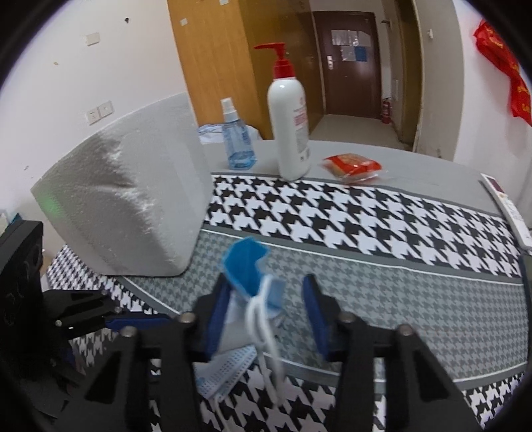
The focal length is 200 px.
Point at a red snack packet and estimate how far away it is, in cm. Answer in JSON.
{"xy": [352, 166], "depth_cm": 25.8}
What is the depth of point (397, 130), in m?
2.230
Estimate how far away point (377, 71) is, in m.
2.250
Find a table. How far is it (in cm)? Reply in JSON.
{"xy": [432, 160], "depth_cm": 29.0}
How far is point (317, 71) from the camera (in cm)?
248.2
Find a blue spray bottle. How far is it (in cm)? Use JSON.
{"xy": [238, 140], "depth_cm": 31.7}
